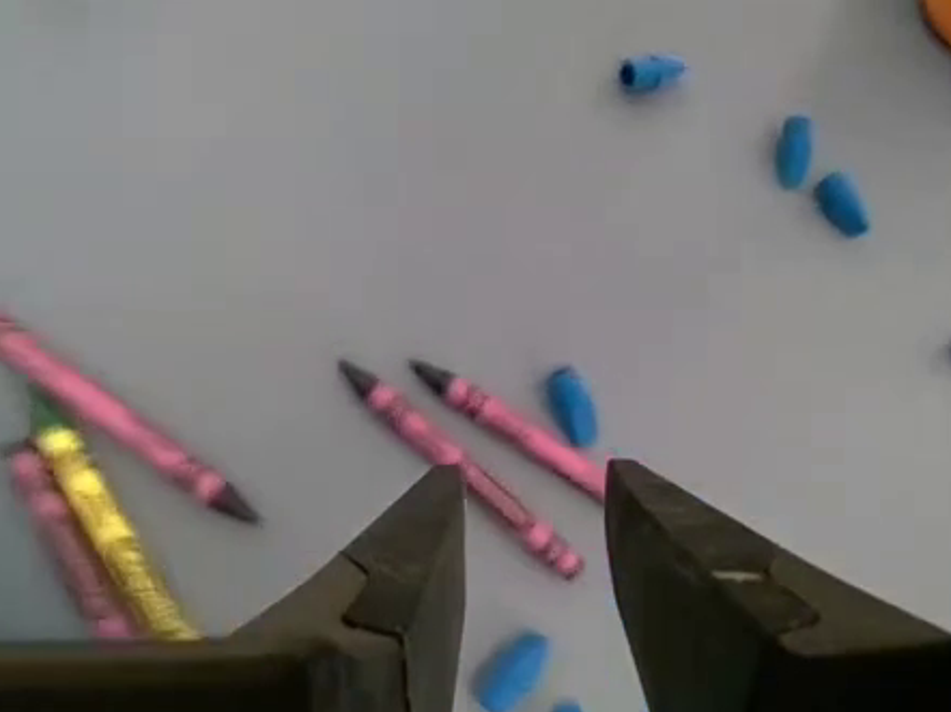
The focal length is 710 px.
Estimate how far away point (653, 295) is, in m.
0.236
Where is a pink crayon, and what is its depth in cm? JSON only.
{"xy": [431, 442], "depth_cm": 20.6}
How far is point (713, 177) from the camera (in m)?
0.252
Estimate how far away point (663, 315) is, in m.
0.236
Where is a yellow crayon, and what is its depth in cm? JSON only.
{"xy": [110, 534], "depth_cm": 17.8}
